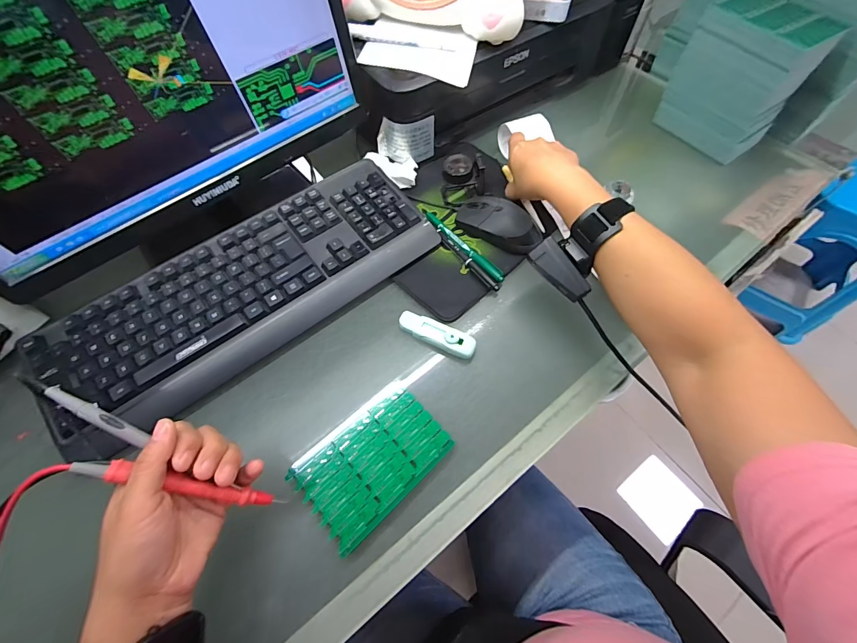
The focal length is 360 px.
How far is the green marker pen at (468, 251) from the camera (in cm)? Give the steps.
Opposite edges: (424, 212), (504, 280)
True span across the line of sight ≈ 13.2 cm
Span in the image = √((504 − 424)² + (280 − 212)²) = 105 px
Distance from the camera = focal length × true span ÷ span in the image = 360 × 13.2 ÷ 105 = 45.3 cm
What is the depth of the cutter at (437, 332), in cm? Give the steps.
Opposite edges: (399, 319), (475, 351)
True span across the line of sight ≈ 9.1 cm
Span in the image = √((475 − 399)² + (351 − 319)²) = 82 px
Distance from the camera = focal length × true span ÷ span in the image = 360 × 9.1 ÷ 82 = 40.0 cm
